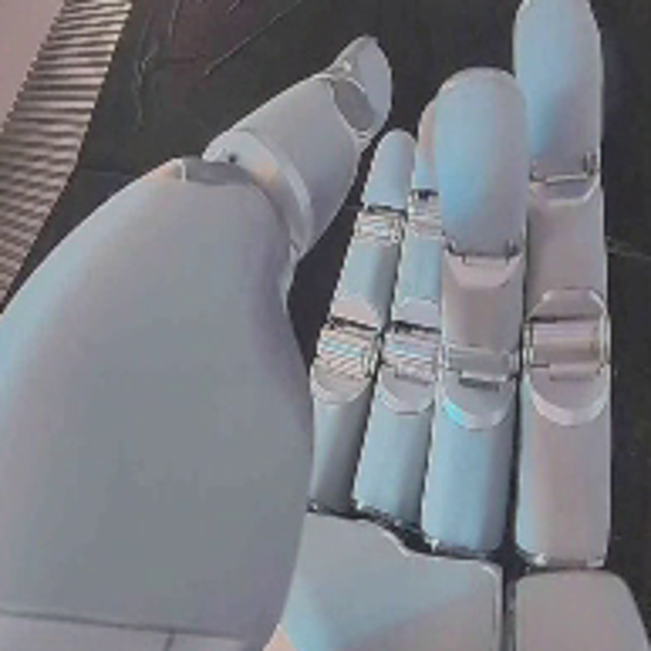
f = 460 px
the point at x=625, y=541 depth from viewpoint:
60.3 centimetres
the point at x=72, y=170 depth from viewpoint:
90.0 centimetres
the point at x=426, y=1 depth from viewpoint:
78.9 centimetres
the point at x=234, y=45 depth from viewpoint:
85.8 centimetres
the point at x=629, y=92 depth from viewpoint:
69.4 centimetres
